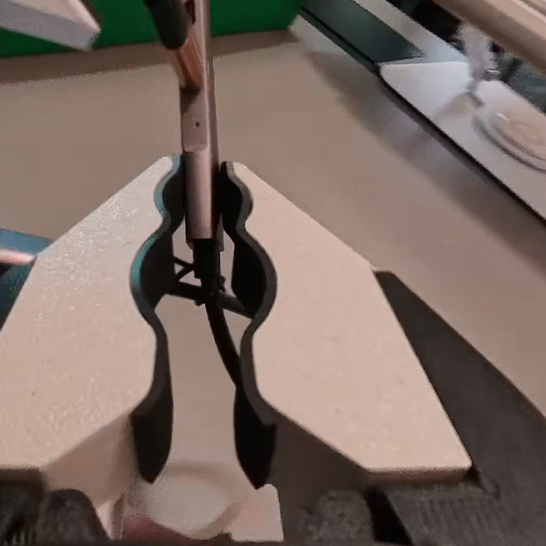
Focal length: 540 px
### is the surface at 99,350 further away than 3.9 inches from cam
No.

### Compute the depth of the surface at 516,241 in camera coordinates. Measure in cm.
Close to 36.3 centimetres.

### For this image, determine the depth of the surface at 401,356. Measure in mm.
Close to 83 millimetres.

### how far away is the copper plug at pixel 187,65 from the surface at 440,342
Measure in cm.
Around 8.8 centimetres, point to point.

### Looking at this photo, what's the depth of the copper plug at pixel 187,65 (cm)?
12.7 centimetres or so.

